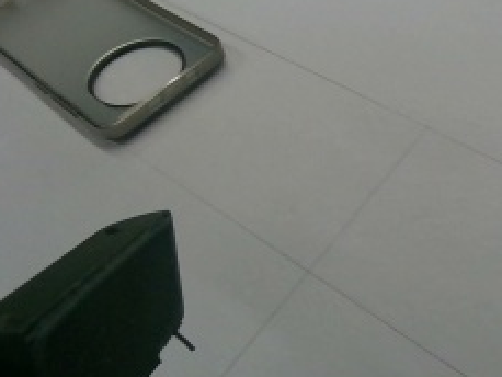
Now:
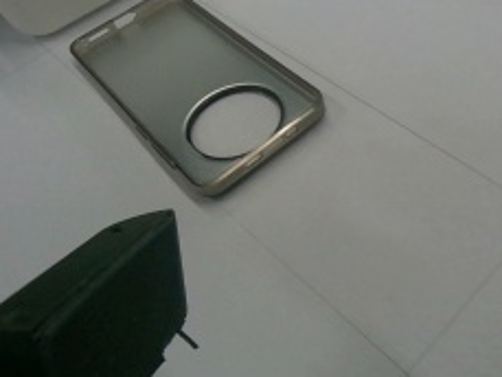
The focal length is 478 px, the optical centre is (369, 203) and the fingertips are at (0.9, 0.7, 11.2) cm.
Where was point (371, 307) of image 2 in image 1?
[274, 219]
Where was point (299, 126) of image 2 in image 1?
[198, 69]
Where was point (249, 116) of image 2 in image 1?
[151, 68]
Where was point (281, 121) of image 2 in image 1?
[182, 69]
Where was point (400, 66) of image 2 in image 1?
[294, 15]
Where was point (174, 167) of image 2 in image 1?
[76, 115]
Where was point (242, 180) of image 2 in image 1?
[147, 123]
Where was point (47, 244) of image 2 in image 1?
out of view
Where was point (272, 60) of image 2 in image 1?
[172, 15]
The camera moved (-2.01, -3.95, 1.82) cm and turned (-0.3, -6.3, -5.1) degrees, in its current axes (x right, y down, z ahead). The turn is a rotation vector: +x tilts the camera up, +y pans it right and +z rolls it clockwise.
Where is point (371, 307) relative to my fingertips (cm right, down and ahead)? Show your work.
In image 1: (274, 219)
Lens distortion: small
With the camera's turn undone = (274, 219) rotated by (0.3, 6.3, 5.1) degrees = (327, 210)
Disparity in y = 210 - 307 = -97 px
Pixels from centre = 210 - 203 = 7 px
Depth = (focal length × move down - pixels from centre × move ahead) / disparity = (478 × (-3.95) - 7 × 1.82) / (-97) = (-1888.1 - 12.74) / (-97) = -1900.84 / (-97) = 19.6 cm
Right of the camera = (x - centre x) × depth / focal length = (371 - 369) × 19.6 / 478 = 0.1 cm
Down from the camera = (y - centre y) × depth / focal length = (307 - 203) × 19.6 / 478 = 4.3 cm
Offset = (right, down, depth) - fingertips = (0.1, 4.3, 19.6) - (0.9, 0.7, 11.2) = (-0.8, 3.6, 8.4) cm
Between the fingers? no
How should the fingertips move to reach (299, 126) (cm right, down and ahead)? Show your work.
In image 1: (198, 69)
Lens distortion: small
With the camera's turn undone = (198, 69) rotated by (0.3, 6.3, 5.1) degrees = (267, 59)
Disparity in y = 59 - 126 = -67 px
Pixels from centre = 59 - 203 = -144 px
Depth = (focal length × move down - pixels from centre × move ahead) / disparity = (478 × (-3.95) - (-144) × 1.82) / (-67) = (-1888.1 - (-262.08)) / (-67) = -1626.02 / (-67) = 24.3 cm
Right of the camera = (x - centre x) × depth / focal length = (299 - 369) × 24.3 / 478 = -3.6 cm
Down from the camera = (y - centre y) × depth / focal length = (126 - 203) × 24.3 / 478 = -3.9 cm
Offset = (right, down, depth) - fingertips = (-3.6, -3.9, 24.3) - (0.9, 0.7, 11.2) = (-4.5, -4.6, 13.1) cm
Between the fingers? no
